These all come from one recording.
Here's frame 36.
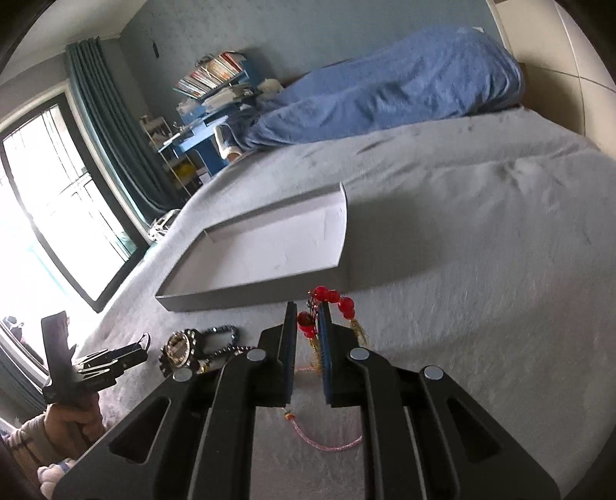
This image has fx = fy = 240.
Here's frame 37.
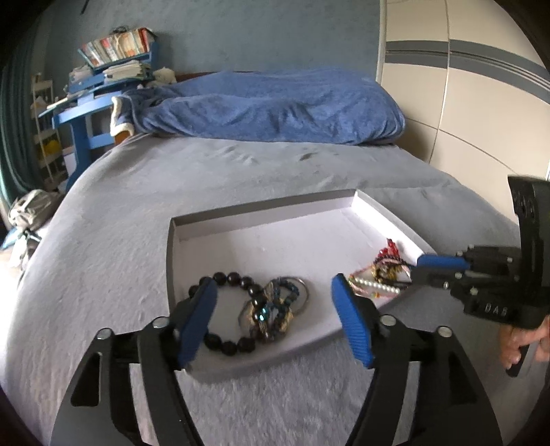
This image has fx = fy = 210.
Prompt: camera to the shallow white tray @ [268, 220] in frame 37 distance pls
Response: It's roughly 29.6 cm from the lens.

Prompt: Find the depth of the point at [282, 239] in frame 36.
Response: 36.1 cm or so.

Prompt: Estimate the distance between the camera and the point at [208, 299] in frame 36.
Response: The camera is 27.6 cm from the point at [208, 299] in frame 36.

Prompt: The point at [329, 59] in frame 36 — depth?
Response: Approximately 125.2 cm.

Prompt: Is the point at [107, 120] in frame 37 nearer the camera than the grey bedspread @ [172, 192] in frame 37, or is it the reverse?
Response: The grey bedspread @ [172, 192] in frame 37, it seems.

